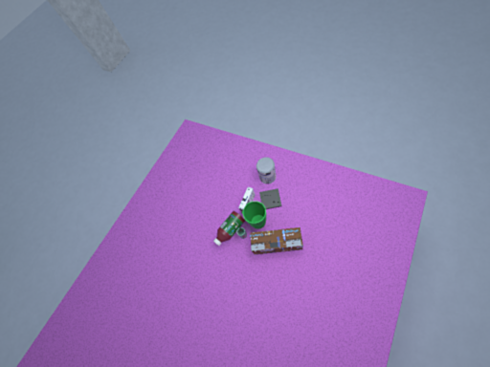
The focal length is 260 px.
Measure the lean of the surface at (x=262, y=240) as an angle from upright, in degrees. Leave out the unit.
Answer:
90
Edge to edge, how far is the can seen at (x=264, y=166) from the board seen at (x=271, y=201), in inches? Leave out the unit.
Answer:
1.2
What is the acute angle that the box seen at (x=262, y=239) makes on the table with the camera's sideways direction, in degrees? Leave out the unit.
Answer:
4
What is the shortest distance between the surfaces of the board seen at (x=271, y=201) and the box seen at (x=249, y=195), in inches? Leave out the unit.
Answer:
0.8
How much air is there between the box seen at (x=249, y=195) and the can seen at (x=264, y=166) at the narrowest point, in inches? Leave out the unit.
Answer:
2.5
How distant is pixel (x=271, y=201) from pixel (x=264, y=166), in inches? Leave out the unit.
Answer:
5.8
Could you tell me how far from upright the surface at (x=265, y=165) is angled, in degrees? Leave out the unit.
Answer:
89
